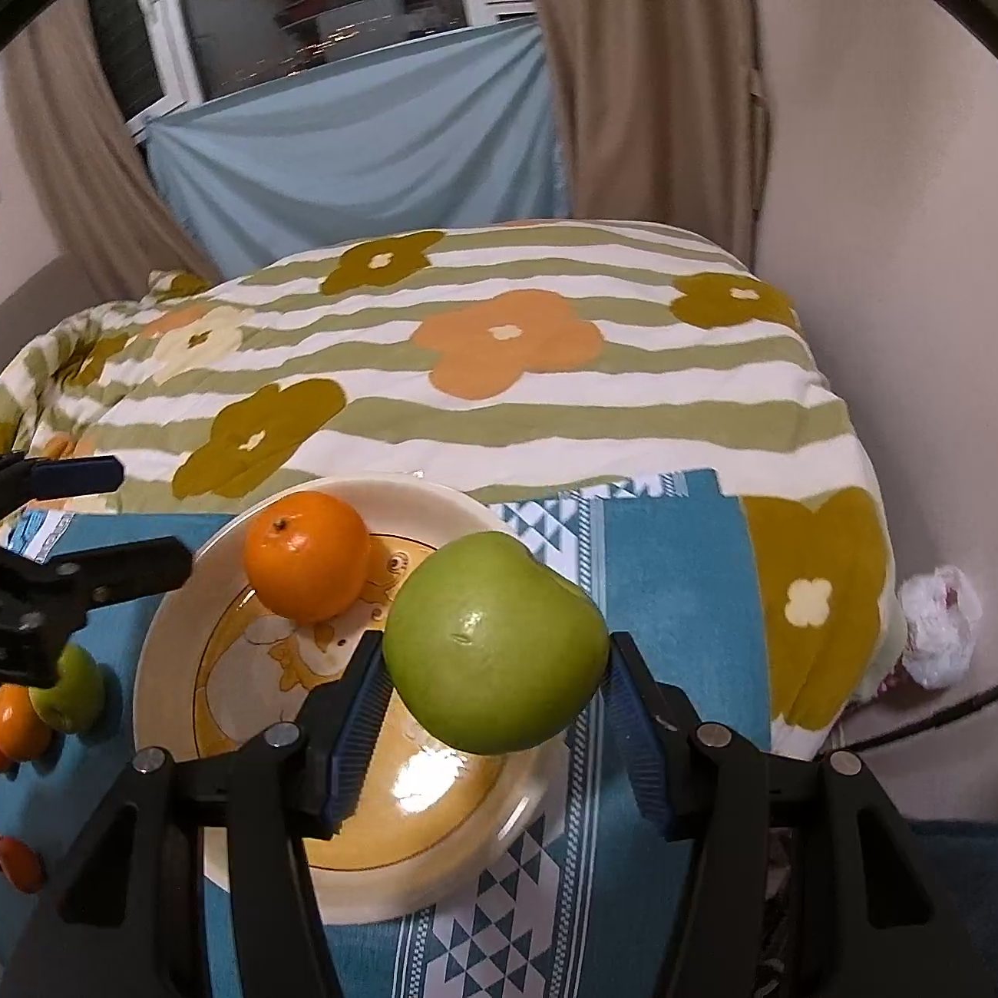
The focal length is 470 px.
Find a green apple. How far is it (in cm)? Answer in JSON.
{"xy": [494, 649], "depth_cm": 9.5}
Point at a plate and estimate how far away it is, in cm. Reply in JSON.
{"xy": [226, 670], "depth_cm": 20.2}
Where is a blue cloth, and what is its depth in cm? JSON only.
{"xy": [426, 133], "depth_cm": 97.5}
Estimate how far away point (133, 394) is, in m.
0.802
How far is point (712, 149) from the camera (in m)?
0.811
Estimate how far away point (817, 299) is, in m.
0.715
